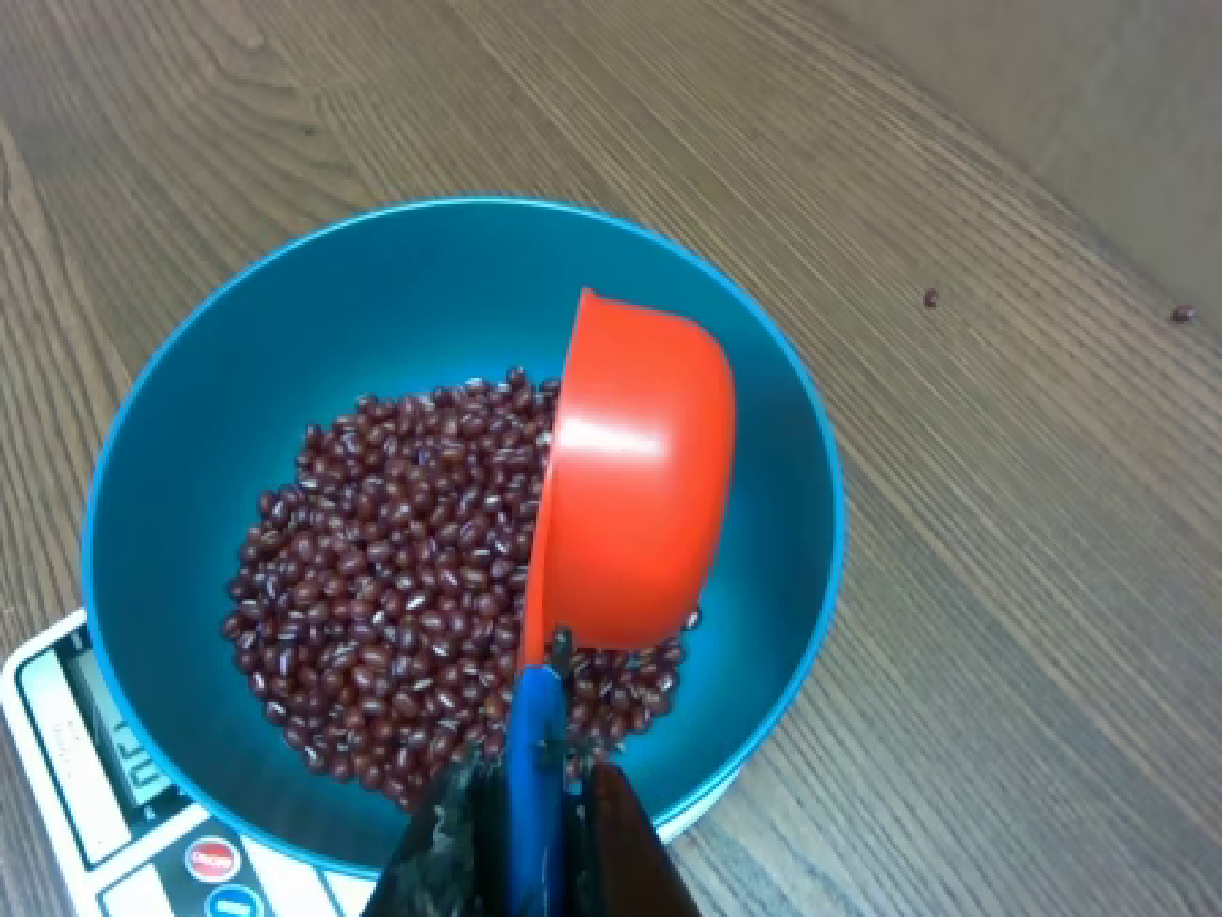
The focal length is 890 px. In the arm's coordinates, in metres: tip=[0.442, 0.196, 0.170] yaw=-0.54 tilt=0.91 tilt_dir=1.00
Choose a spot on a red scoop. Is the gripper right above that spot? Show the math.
Red scoop: at (627, 474)
Going straight down, the gripper lands at: (557, 810)
Gap right in the picture ~ 0.010 m
Gap up in the picture ~ 0.047 m
Picture right, in the arm's axes = (cos(yaw), sin(yaw)) = (cos(-0.54), sin(-0.54)) = (0.858, -0.514)
Picture up, in the arm's axes = (-sin(yaw), cos(yaw)) = (0.514, 0.858)
Move = gap right * picture right + gap up * picture up = 0.010 * (0.858, -0.514) + 0.047 * (0.514, 0.858) = (0.033, 0.035) m
Goal = tip + move = (0.442, 0.196) + (0.033, 0.035) = (0.475, 0.231) m
Distance to move = sqrt(0.033**2 + 0.035**2) = 0.048 m
Lined up (within 0.02 m)? 0.048 >= 0.02, so no
